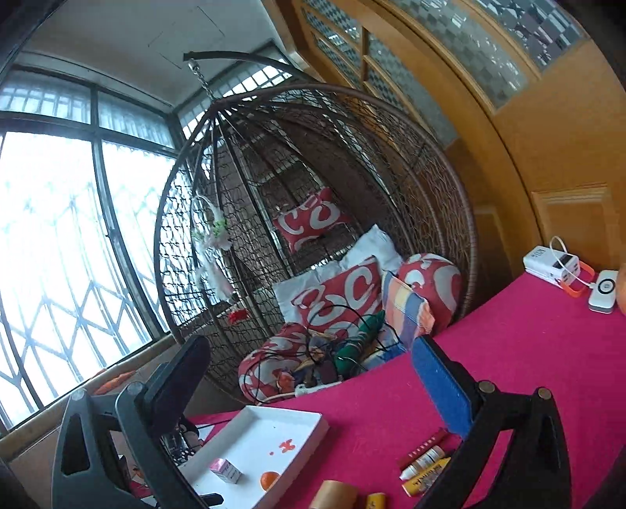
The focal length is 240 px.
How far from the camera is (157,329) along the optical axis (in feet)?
2.756

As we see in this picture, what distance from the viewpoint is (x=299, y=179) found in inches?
41.56

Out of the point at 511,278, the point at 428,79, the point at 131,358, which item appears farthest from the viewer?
the point at 131,358

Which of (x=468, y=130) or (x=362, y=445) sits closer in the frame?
(x=362, y=445)

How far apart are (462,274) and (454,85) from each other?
0.464 metres

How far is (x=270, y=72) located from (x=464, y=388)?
8.289ft

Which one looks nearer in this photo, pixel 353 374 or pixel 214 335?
pixel 353 374

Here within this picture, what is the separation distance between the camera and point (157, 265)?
68.7 cm

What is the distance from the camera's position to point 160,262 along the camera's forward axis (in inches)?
27.88

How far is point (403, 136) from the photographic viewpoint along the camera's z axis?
59.8cm

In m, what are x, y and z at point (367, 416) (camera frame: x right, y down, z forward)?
(0.102, 0.266, 0.357)

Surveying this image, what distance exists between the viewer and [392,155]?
715 mm

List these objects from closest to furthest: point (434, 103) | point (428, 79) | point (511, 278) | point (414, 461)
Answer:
point (414, 461) → point (428, 79) → point (434, 103) → point (511, 278)

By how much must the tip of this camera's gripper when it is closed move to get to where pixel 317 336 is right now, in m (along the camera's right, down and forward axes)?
(0.027, 0.223, 0.726)

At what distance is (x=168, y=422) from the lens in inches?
2.42

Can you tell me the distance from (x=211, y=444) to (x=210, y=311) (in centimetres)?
53.2

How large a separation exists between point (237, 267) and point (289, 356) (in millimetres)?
496

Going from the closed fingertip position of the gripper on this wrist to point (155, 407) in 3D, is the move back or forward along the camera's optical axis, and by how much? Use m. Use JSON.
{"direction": "back", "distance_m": 0.072}

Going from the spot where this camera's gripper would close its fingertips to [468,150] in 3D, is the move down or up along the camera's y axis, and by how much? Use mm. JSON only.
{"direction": "up", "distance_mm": 334}

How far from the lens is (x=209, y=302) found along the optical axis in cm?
87.1

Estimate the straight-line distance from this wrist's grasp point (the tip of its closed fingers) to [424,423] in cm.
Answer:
29.6

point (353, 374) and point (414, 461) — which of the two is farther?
point (353, 374)

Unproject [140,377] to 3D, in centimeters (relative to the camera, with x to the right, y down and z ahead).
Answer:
(-55.3, 36.5, 58.0)

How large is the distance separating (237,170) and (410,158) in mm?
666

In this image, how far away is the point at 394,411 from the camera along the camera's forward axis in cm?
33.3

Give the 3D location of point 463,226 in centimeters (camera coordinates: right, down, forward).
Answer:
(38.0, -9.7, 50.6)

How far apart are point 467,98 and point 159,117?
2.312 metres
